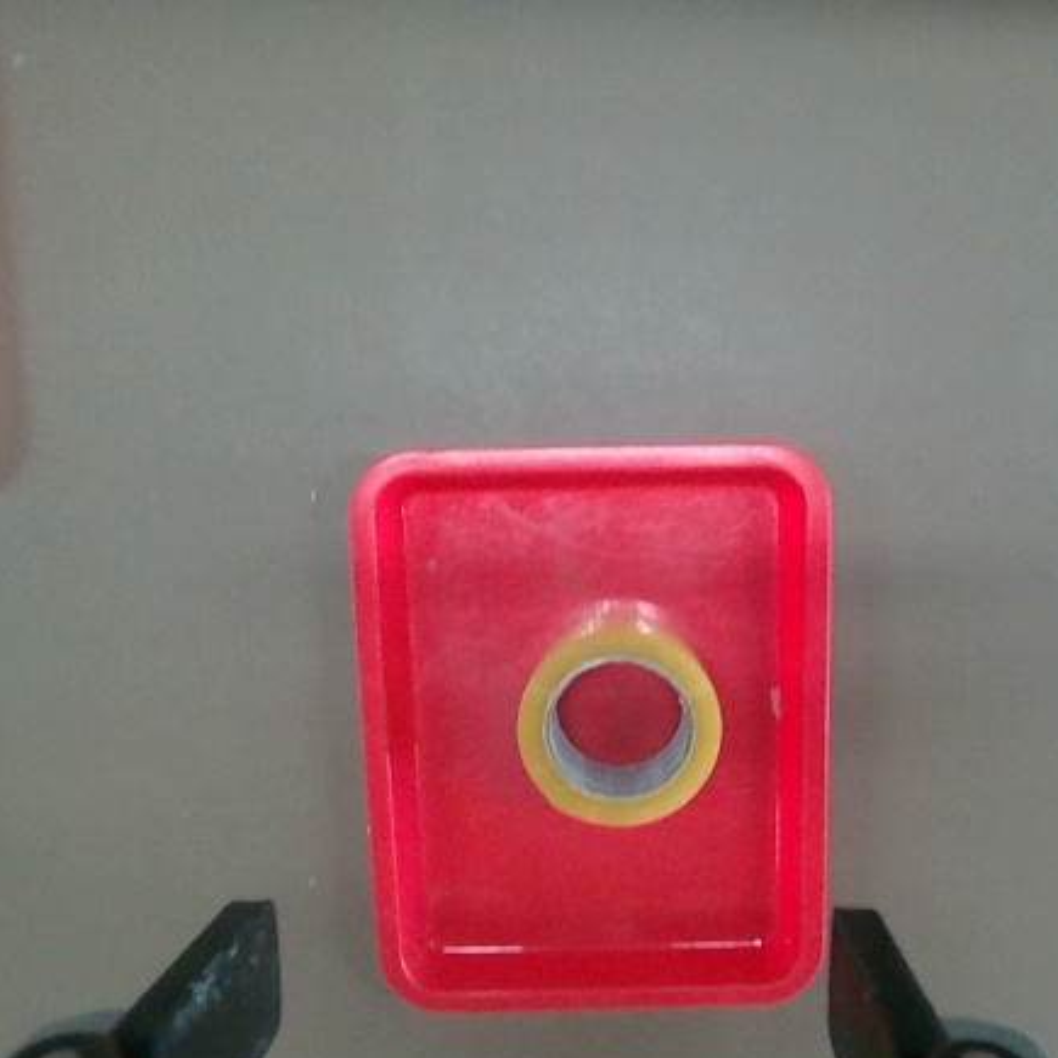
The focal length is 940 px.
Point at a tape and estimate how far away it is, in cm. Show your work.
Position in the image: (584, 789)
Opposite edges: (547, 798), (692, 653)
Size in the image = sqrt((692 - 547)^2 + (798 - 653)^2) = 205 px
True size: about 11.3 cm
Distance = focal length * true size / size in the image = 940 * 11.3 / 205 = 51.8 cm
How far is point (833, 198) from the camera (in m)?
0.523
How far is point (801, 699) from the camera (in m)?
0.548
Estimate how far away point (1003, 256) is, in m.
0.528
